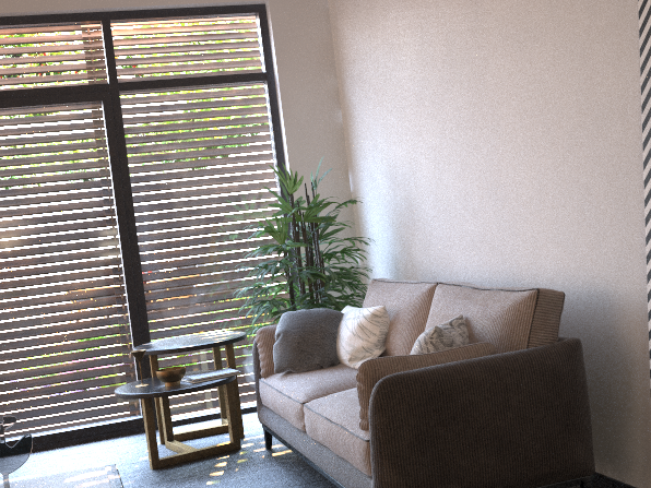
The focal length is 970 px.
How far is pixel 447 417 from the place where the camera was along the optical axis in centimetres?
361

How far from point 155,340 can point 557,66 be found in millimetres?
3791

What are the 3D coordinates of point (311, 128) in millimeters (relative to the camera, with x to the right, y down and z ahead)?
(-98, -836, 6984)

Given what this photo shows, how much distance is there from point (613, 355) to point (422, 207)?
2.03 m

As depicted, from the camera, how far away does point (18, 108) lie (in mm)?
6597

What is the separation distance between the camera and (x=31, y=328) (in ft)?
21.7

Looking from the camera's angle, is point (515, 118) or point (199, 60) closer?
point (515, 118)

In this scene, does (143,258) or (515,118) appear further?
(143,258)

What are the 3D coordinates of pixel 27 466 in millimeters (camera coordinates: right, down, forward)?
(-1849, 1385, 6080)

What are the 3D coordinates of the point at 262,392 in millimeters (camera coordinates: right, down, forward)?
(-353, 838, 5476)

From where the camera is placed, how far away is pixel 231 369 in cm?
589

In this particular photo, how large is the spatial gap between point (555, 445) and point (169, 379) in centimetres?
262

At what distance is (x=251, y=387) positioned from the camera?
7017mm

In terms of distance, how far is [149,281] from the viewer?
6.83m

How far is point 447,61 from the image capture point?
5165mm

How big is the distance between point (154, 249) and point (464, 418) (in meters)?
3.69

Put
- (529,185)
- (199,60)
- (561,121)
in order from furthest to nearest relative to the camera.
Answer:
(199,60) > (529,185) > (561,121)

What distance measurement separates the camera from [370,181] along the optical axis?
6612 mm

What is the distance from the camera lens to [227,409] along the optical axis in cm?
581

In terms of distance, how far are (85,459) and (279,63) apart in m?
3.00

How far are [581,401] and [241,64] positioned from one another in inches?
161

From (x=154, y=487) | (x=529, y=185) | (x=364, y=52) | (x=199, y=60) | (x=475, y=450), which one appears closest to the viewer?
(x=475, y=450)

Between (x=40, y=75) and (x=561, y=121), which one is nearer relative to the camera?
(x=561, y=121)
